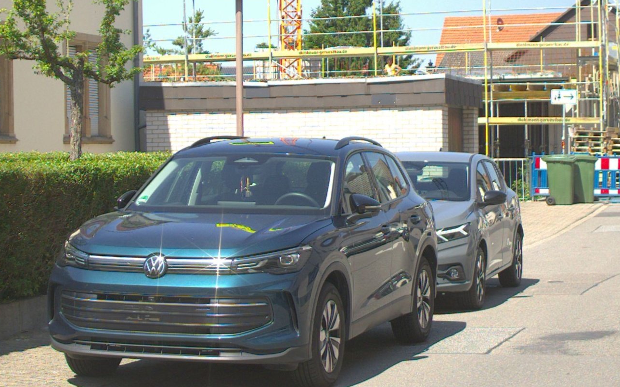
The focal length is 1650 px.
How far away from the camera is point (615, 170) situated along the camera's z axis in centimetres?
4118

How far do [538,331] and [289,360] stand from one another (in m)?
4.47

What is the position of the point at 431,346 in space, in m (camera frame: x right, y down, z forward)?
(0.97, 1.22, 13.24)

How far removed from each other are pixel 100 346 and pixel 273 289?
118cm

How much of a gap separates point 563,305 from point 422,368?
4758mm

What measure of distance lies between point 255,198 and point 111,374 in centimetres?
164

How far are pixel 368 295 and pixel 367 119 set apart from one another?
19.9 m

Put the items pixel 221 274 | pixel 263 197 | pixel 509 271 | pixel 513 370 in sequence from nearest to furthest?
pixel 221 274 → pixel 513 370 → pixel 263 197 → pixel 509 271

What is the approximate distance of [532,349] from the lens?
12.9 m

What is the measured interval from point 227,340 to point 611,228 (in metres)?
20.5

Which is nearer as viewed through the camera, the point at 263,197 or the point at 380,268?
the point at 380,268

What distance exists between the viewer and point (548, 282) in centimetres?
1900

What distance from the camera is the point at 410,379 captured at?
11.4m

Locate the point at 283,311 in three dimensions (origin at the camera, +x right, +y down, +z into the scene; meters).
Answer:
(-0.16, 0.73, 10.21)

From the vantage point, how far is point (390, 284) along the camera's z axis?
11.8 meters

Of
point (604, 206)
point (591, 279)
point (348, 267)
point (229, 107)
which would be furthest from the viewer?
point (604, 206)

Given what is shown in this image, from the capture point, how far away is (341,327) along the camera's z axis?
35.4 feet

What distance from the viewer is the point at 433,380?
37.4 feet

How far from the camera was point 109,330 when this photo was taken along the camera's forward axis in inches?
411

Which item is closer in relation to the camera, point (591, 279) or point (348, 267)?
point (348, 267)

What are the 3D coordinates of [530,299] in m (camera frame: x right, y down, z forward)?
(2.28, 1.09, 17.13)

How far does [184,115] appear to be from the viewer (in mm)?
32526

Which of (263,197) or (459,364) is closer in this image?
(459,364)
